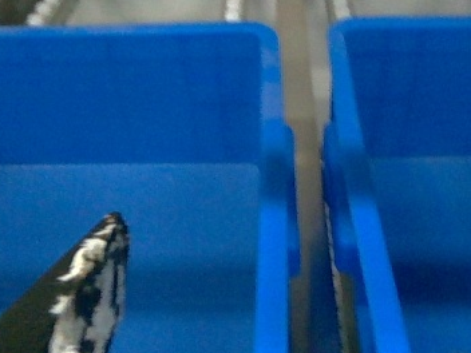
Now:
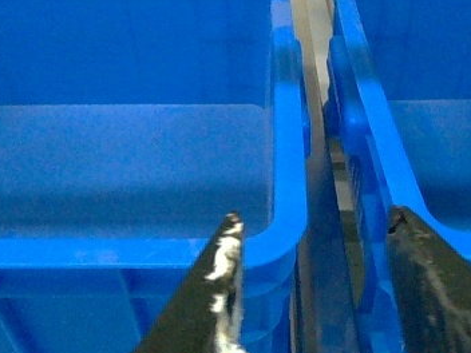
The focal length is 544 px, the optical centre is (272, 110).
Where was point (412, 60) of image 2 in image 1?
[417, 120]
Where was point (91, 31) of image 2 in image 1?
[77, 96]
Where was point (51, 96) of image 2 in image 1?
[39, 157]
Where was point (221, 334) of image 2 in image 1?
on the gripper
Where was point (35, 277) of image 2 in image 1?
out of view
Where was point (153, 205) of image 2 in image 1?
[143, 285]
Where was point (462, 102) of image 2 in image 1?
[470, 159]
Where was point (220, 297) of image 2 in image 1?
on the gripper
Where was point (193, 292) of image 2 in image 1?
on the gripper
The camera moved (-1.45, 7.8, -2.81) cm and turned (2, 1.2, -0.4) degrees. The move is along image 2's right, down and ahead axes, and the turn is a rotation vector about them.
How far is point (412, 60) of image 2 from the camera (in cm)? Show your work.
In image 1: (417, 120)
Lens distortion: small
Without the rotation = (417, 120) rotated by (-2, -1.2, 0.4) degrees = (405, 140)
Shift in y = 140 - 60 = 80 px
Pixels from centre = 140 - 110 = 30 px
Depth = (focal length * move down - pixels from centre * move ahead) / shift = (544 * 7.8 - 30 * (-2.81)) / 80 = (4243.2 - (-84.3)) / 80 = 4327.5 / 80 = 54.1 cm
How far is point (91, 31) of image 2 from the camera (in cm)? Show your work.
In image 1: (77, 96)
Lens distortion: small
Without the rotation = (77, 96) rotated by (-2, -1.2, 0.4) degrees = (64, 114)
Shift in y = 114 - 31 = 83 px
Pixels from centre = 114 - 110 = 4 px
Depth = (focal length * move down - pixels from centre * move ahead) / shift = (544 * 7.8 - 4 * (-2.81)) / 83 = (4243.2 - (-11.24)) / 83 = 4254.44 / 83 = 51.3 cm
